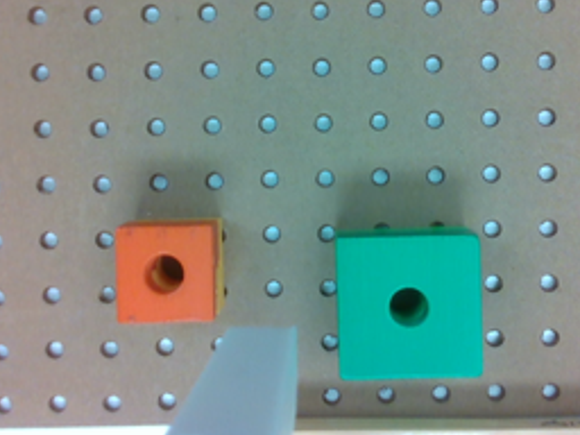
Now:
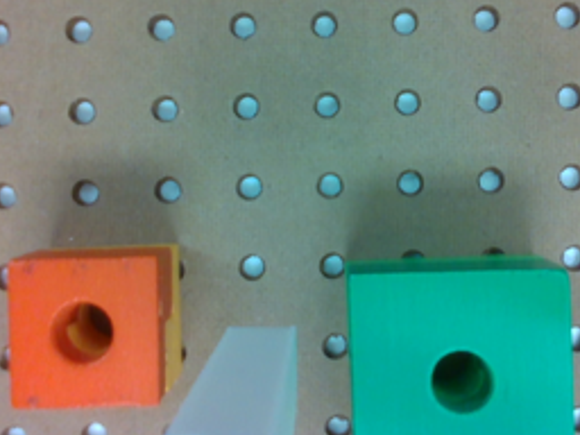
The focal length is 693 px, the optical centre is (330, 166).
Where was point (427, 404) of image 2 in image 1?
[386, 322]
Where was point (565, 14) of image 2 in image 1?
[488, 60]
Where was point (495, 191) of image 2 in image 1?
[438, 183]
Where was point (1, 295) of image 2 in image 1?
[100, 252]
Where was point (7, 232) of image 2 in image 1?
[105, 208]
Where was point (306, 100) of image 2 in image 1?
[309, 119]
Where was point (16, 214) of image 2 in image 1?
[111, 196]
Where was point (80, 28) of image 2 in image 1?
[153, 69]
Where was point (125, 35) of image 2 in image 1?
[185, 74]
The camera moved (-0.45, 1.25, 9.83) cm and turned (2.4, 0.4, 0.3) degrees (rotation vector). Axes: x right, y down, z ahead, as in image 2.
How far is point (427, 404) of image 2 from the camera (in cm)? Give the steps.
Same point in image 1: (386, 322)
Lens distortion: small
Corrected for the turn = (386, 322) rotated by (-2.4, -0.4, -0.3) degrees = (383, 352)
Disparity in y = 352 − 404 = -52 px
Pixels from centre = 352 − 166 = 186 px
Depth = (focal length × move down − pixels from centre × move ahead) ÷ disparity = (693 × 1.25 − 186 × 9.83) ÷ (-52) = (866.25 − 1828.38) ÷ (-52) = -962.13 ÷ (-52) = 18.5 cm
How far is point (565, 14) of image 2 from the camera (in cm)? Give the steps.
Same point in image 1: (488, 60)
Lens distortion: small
Corrected for the turn = (488, 60) rotated by (-2.4, -0.4, -0.3) degrees = (482, 89)
Disparity in x = 482 − 565 = -83 px
Pixels from centre = 482 − 330 = 152 px
Depth = (focal length × move right − pixels from centre × move ahead) ÷ disparity = (693 × (-0.45) − 152 × 9.83) ÷ (-83) = (-311.85 − 1494.16) ÷ (-83) = -1806.01 ÷ (-83) = 21.8 cm
